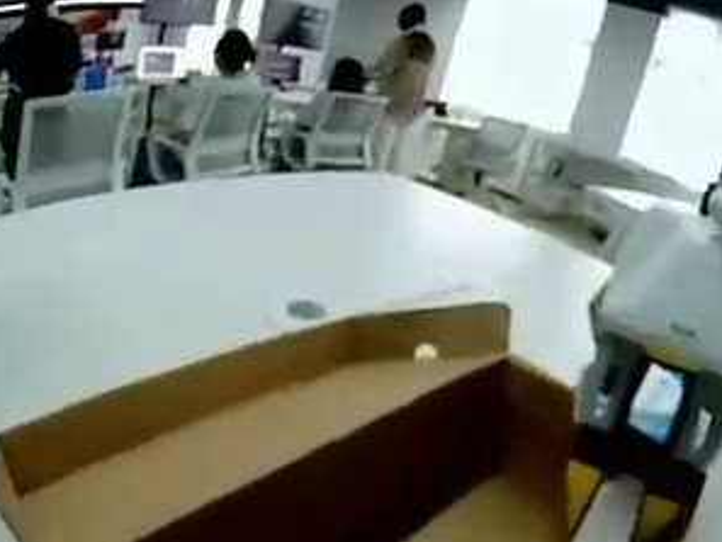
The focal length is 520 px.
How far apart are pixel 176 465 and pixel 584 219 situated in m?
4.849

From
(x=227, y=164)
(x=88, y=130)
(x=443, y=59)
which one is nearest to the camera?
(x=88, y=130)

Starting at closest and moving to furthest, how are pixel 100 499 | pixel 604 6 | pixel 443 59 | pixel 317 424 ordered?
pixel 100 499 < pixel 317 424 < pixel 604 6 < pixel 443 59

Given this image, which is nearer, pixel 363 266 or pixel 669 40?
pixel 363 266

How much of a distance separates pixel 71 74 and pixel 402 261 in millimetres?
2287

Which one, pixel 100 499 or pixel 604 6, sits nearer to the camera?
pixel 100 499

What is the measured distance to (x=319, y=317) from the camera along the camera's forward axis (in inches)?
21.05

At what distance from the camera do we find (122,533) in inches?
6.44

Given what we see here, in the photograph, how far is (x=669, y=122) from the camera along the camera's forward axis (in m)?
4.009

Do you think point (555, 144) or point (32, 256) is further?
point (555, 144)

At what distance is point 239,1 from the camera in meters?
6.032

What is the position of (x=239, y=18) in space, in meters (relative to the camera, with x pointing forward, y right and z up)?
(6.079, -1.657, 3.393)

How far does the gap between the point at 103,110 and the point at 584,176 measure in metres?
4.185

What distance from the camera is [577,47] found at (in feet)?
14.773

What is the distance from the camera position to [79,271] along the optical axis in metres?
0.571

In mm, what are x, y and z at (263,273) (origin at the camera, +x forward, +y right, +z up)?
(622, -118, 0)

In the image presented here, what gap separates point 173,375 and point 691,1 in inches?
206.86

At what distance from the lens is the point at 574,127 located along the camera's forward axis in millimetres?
4639

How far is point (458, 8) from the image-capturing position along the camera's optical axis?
528.6 cm

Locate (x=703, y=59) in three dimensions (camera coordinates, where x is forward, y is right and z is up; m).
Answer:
(3.684, 2.922, 2.176)

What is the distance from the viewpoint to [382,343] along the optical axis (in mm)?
415

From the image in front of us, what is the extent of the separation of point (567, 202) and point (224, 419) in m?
4.809

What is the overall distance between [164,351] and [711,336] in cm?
41.6
